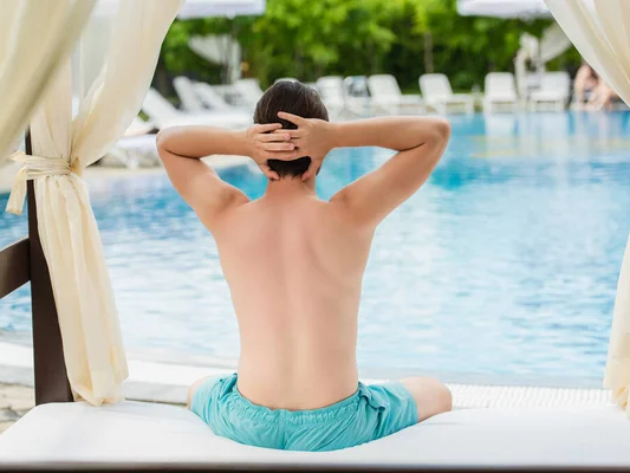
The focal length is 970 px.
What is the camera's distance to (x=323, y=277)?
6.87 feet

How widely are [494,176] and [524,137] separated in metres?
2.84

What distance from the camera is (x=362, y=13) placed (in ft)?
60.1

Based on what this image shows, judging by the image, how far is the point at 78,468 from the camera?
1.14m

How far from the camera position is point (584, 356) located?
452 cm

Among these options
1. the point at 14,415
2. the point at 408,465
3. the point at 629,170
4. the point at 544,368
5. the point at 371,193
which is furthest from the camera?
the point at 629,170

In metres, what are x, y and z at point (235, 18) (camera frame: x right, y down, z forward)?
(-1.44, -3.96, 17.60)

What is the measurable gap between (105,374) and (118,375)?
0.06 metres

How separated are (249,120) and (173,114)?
0.94 metres

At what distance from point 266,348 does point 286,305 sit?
0.11m

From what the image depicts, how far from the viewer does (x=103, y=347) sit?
8.24 ft

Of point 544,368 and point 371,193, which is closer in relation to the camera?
point 371,193

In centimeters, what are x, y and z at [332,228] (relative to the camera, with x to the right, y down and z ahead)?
(4, -2, 210)

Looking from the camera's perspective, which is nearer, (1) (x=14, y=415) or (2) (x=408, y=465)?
(2) (x=408, y=465)

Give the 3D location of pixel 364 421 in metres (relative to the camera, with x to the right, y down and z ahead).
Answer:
(0.11, 0.41, 2.15)

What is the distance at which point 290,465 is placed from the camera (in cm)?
119

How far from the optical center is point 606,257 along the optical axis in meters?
6.27

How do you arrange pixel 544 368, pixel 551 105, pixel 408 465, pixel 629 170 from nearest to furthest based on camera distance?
pixel 408 465
pixel 544 368
pixel 629 170
pixel 551 105

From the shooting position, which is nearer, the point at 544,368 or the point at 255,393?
the point at 255,393

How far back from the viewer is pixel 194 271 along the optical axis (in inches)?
242

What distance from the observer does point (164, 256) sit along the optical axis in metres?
6.59

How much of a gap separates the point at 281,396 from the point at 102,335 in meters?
0.63

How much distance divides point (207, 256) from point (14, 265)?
4102 millimetres
